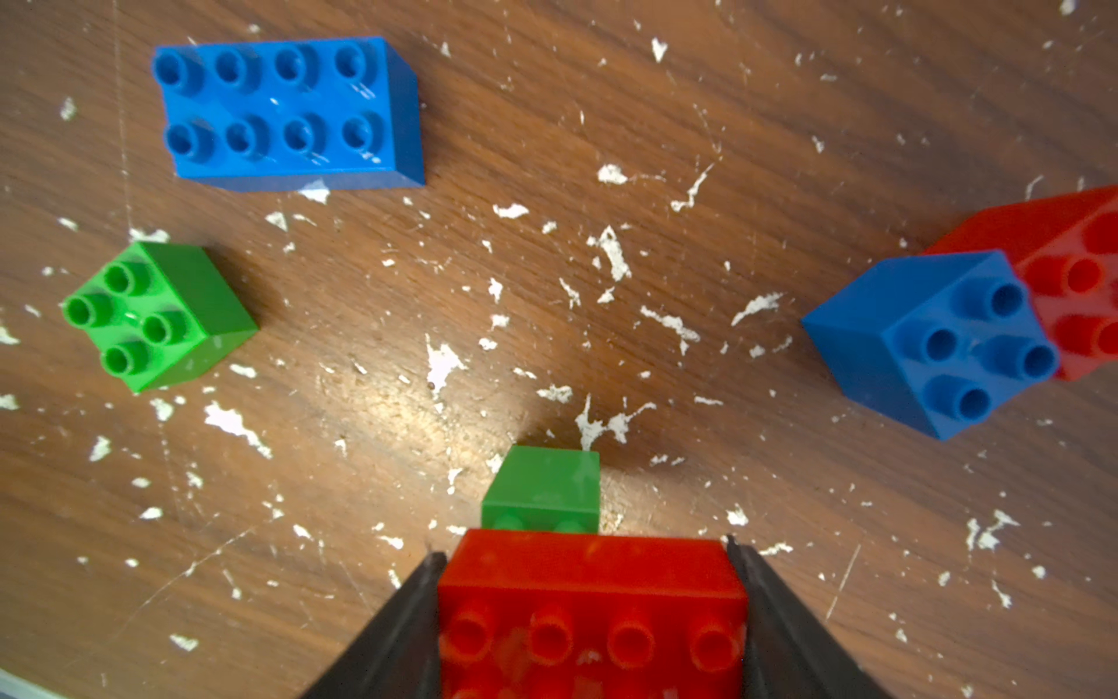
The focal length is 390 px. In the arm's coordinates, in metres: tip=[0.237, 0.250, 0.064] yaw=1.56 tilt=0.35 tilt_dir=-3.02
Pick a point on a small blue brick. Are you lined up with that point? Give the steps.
Small blue brick: pixel (929, 338)
Spot straight below the gripper: (579, 576)
Gap right in the picture ≈ 0.078 m
Gap up in the picture ≈ 0.055 m
Picture right, in the arm's axes = (cos(yaw), sin(yaw)) = (cos(1.56), sin(1.56)) = (0.011, 1.000)
Picture up, in the arm's axes = (-sin(yaw), cos(yaw)) = (-1.000, 0.011)
Move = gap right * picture right + gap up * picture up = 0.078 * (0.011, 1.000) + 0.055 * (-1.000, 0.011) = (-0.054, 0.079) m
New position = tip + move = (0.237, 0.250) + (-0.054, 0.079) = (0.183, 0.329) m
Length of the move = sqrt((-0.054)^2 + 0.079^2) = 0.096 m
Lined up (within 0.02 m)? 0.096 >= 0.02, so no
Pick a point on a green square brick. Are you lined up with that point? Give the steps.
Green square brick: pixel (157, 309)
Spot straight below the gripper: (579, 576)
Gap right in the picture ≈ -0.128 m
Gap up in the picture ≈ 0.059 m
Picture right, in the arm's axes = (cos(yaw), sin(yaw)) = (cos(1.56), sin(1.56)) = (0.011, 1.000)
Picture up, in the arm's axes = (-sin(yaw), cos(yaw)) = (-1.000, 0.011)
Move = gap right * picture right + gap up * picture up = -0.128 * (0.011, 1.000) + 0.059 * (-1.000, 0.011) = (-0.060, -0.127) m
New position = tip + move = (0.237, 0.250) + (-0.060, -0.127) = (0.177, 0.123) m
Length of the move = sqrt((-0.060)^2 + (-0.127)^2) = 0.140 m
Lined up (within 0.02 m)? 0.140 >= 0.02, so no
